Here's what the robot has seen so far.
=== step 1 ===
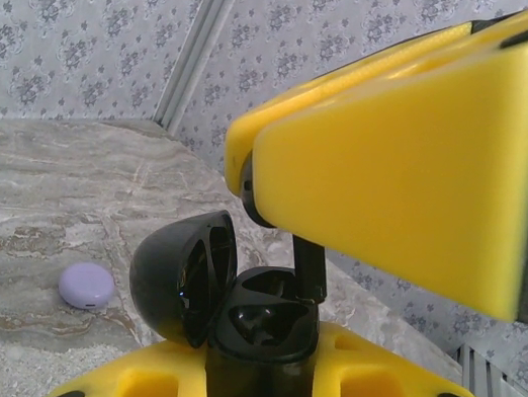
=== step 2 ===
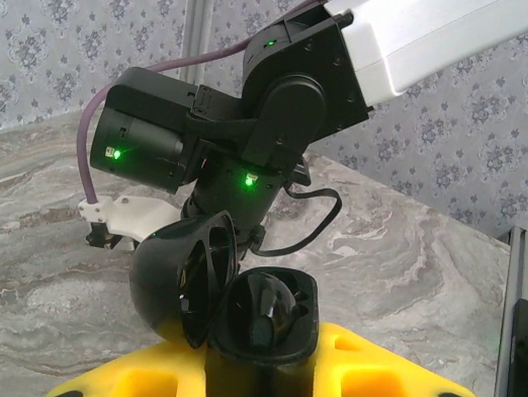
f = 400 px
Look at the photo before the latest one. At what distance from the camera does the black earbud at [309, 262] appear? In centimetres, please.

Roughly 8.5 centimeters.

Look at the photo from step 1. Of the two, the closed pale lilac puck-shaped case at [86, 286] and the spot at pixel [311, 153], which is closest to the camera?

The spot at pixel [311, 153], it seems.

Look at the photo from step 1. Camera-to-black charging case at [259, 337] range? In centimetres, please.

About 7.4 centimeters from the camera.

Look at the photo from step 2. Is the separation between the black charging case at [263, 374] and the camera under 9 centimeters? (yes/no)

yes

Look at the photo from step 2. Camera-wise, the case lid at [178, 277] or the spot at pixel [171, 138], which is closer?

The case lid at [178, 277] is nearer the lens.

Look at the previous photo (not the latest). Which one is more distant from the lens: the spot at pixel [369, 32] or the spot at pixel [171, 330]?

The spot at pixel [369, 32].

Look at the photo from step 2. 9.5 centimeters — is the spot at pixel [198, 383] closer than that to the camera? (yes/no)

yes

